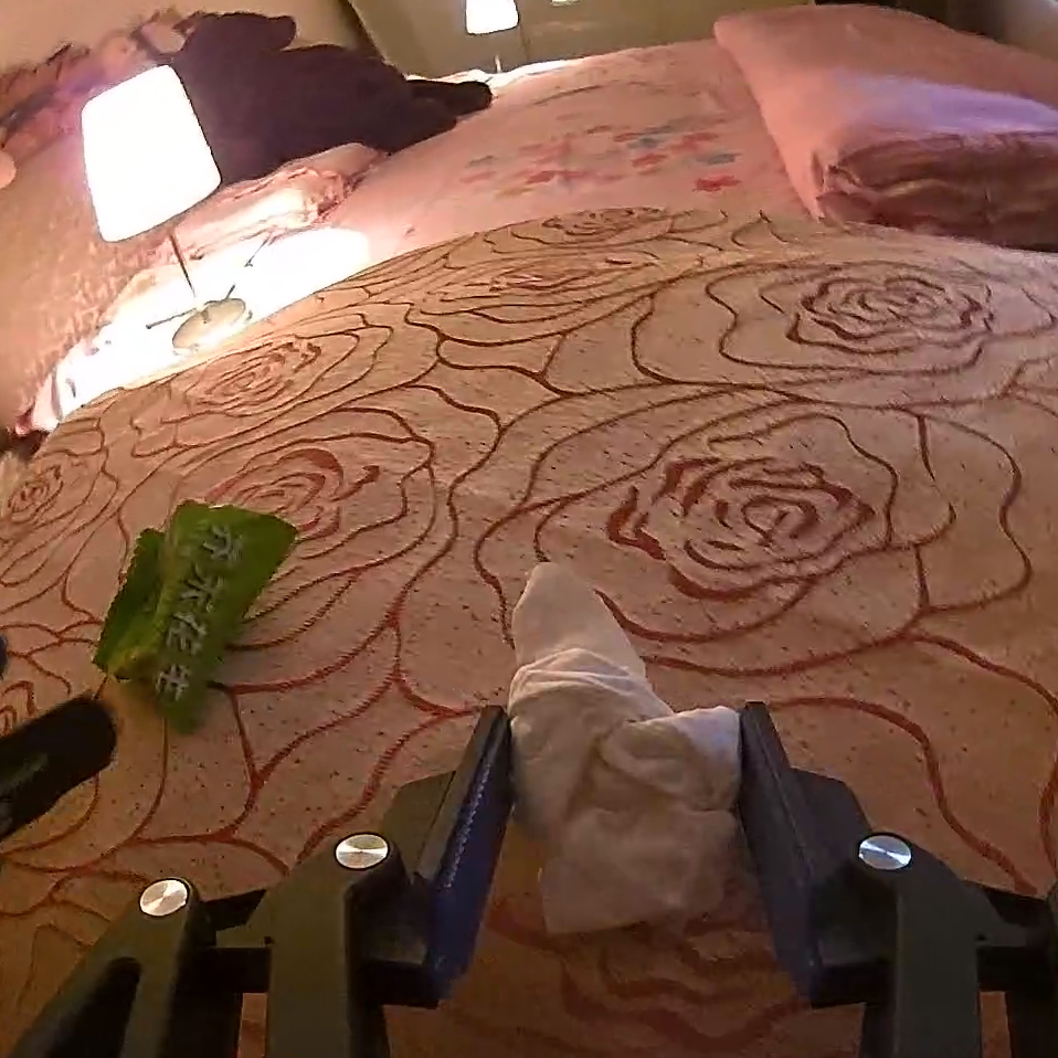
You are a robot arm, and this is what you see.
The arm must reach the green wrapper, starting from the white tissue; which direction across the image is that, right or left?
[A] right [B] left
B
A tool is carried from the white tissue straight over to the green wrapper. Does it head right or left in the picture?
[A] left [B] right
A
To crop the green wrapper out of the photo while keeping the white tissue, which edge should you trim from: top or bottom?
[A] top [B] bottom
A
